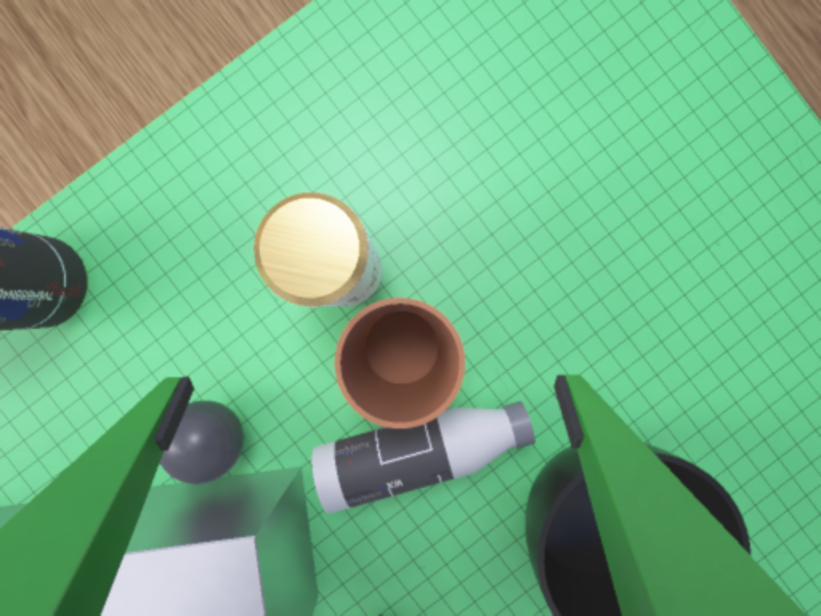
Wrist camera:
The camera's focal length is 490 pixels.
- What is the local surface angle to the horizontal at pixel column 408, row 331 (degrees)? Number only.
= 0
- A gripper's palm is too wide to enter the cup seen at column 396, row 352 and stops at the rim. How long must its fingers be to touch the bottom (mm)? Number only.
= 98
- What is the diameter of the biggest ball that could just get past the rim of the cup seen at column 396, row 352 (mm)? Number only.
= 62
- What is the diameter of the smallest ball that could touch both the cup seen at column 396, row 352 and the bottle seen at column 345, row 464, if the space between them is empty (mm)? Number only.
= 18
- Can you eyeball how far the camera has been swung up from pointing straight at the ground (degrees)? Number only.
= 0
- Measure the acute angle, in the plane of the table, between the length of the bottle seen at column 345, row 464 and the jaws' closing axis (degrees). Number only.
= 15
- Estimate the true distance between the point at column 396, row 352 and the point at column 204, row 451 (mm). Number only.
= 140
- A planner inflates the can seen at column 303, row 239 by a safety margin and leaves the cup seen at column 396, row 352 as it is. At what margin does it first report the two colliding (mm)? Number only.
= 8
